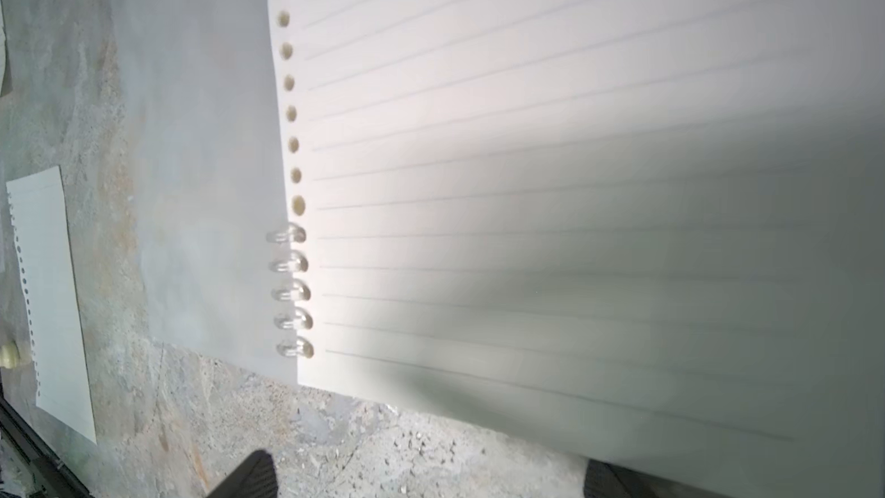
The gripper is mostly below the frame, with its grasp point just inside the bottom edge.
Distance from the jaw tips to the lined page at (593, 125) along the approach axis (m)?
Looks like 0.032 m.

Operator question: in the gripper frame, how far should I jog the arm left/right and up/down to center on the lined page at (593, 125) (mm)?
The alignment correction needed for the lined page at (593, 125) in the gripper's frame is 40 mm right and 74 mm up.

